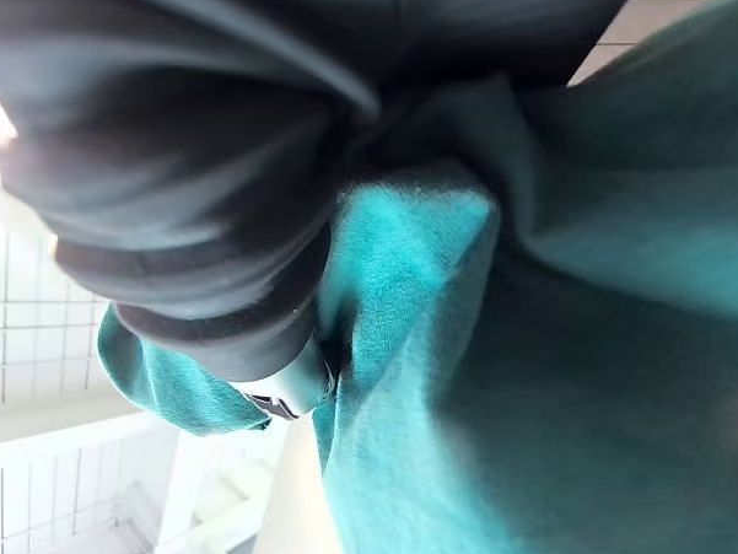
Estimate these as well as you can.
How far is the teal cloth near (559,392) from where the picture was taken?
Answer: 0.085m.
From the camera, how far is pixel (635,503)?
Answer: 0.078m.
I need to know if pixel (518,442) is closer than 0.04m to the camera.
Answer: No.
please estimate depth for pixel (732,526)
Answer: 0.073m.
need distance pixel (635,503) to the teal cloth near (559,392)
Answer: 0.026m.
